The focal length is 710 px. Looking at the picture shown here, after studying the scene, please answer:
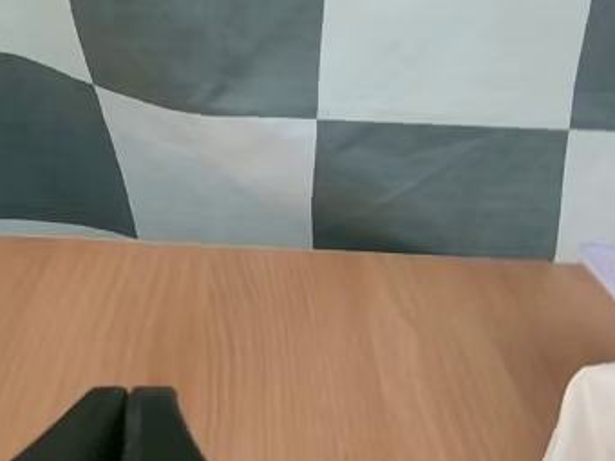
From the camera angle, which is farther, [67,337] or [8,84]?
[8,84]

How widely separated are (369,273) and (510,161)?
114 millimetres

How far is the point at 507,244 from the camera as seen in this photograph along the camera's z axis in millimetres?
470

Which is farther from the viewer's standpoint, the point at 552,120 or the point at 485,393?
the point at 552,120

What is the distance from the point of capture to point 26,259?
42.0cm

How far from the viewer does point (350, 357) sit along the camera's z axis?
1.195 ft

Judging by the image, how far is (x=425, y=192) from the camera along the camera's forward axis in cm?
46.1

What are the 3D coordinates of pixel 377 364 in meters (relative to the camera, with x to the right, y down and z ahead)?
(0.035, 0.068, 0.360)

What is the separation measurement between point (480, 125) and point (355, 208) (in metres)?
0.091

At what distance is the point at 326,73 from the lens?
441 mm

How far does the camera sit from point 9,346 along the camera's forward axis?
34.5cm

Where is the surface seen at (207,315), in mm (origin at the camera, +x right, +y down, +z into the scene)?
(-56, 47, 384)

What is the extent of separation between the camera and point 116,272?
416 millimetres

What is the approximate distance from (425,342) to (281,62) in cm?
18.8

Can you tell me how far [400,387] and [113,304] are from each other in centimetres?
16.2

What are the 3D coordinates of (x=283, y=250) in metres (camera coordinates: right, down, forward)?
(-0.017, 0.013, 0.455)

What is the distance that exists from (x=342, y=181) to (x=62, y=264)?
18.3cm

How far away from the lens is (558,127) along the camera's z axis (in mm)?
461

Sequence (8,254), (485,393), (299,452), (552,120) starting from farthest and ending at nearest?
(552,120)
(8,254)
(485,393)
(299,452)

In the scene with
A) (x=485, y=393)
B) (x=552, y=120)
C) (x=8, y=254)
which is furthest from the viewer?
(x=552, y=120)

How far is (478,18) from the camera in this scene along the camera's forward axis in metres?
0.442

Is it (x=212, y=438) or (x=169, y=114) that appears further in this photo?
(x=169, y=114)

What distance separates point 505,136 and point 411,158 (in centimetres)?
5.9
